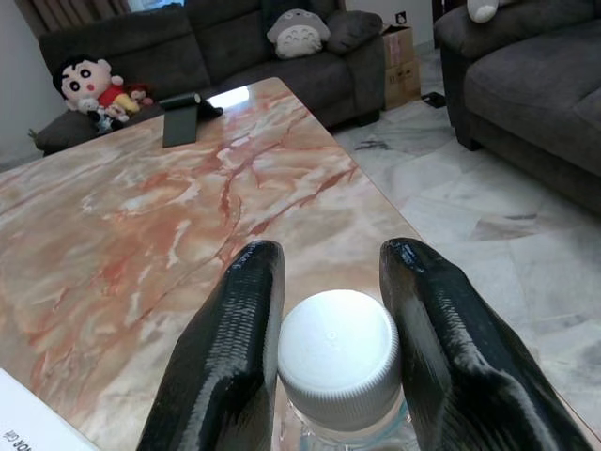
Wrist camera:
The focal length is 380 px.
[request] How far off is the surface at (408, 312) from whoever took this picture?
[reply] Approximately 7.6 cm
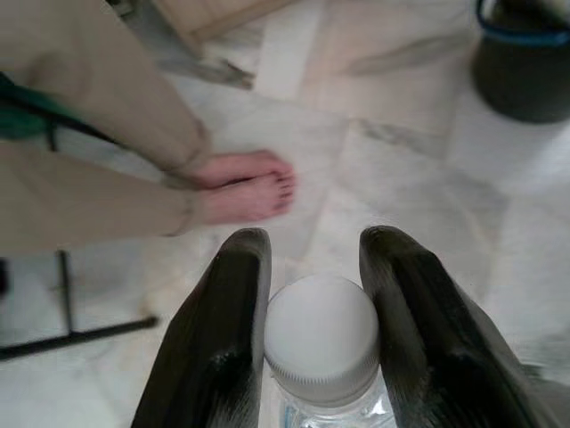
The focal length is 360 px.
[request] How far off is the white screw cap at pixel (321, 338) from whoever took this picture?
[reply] Approximately 7.8 cm
